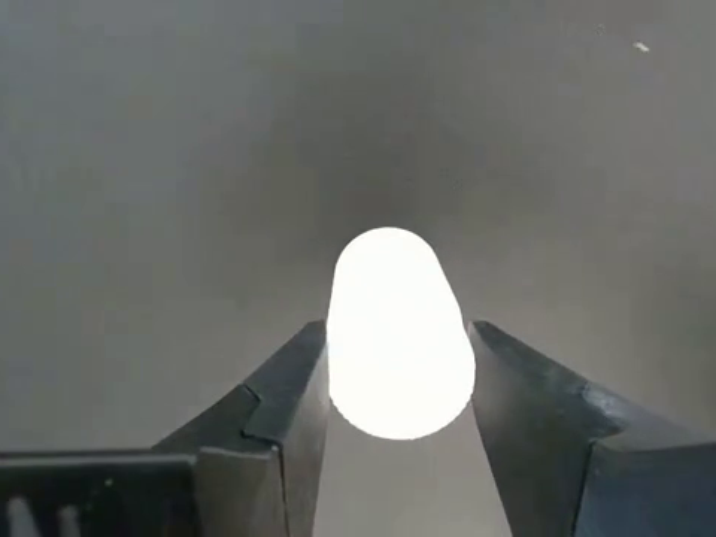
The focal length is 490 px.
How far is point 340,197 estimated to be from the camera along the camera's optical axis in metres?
0.161

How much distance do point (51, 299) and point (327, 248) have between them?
0.352ft

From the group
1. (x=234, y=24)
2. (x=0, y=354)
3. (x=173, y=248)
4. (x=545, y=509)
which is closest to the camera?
(x=545, y=509)

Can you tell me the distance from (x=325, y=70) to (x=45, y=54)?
9.0cm

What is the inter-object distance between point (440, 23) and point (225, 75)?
67 millimetres

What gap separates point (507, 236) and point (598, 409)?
101mm

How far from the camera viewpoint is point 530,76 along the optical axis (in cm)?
14.5

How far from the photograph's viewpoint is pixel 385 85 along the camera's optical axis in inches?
5.87

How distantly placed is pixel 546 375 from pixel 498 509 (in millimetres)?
148

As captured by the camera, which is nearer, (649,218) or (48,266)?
(649,218)

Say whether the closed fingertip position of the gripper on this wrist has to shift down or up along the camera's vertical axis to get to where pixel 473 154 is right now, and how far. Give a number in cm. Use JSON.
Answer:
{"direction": "up", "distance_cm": 5.4}

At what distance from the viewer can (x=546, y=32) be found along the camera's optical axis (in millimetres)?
141

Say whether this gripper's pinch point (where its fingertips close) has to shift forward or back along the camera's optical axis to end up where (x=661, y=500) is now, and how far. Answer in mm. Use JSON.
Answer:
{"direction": "back", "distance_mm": 62}

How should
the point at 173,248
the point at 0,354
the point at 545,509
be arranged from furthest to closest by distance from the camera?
the point at 0,354
the point at 173,248
the point at 545,509

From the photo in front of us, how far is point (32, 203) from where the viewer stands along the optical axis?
0.561 ft

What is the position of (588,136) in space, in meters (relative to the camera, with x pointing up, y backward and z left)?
(0.041, -0.149, -0.071)

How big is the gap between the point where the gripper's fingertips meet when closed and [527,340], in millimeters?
80

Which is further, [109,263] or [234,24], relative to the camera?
[109,263]

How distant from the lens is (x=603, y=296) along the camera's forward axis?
0.165 metres

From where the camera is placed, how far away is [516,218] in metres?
0.159

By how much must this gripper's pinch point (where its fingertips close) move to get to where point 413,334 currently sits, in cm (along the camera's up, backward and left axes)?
(0.5, 1.1, 0.1)

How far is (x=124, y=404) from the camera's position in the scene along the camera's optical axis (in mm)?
196

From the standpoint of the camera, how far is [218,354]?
184 mm

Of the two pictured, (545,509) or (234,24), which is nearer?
(545,509)

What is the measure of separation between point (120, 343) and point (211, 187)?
0.241ft

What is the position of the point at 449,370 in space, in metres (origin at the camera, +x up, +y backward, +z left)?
(-0.020, -0.094, -0.018)

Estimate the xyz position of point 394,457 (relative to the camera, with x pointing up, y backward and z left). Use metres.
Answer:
(-0.075, -0.193, -0.015)
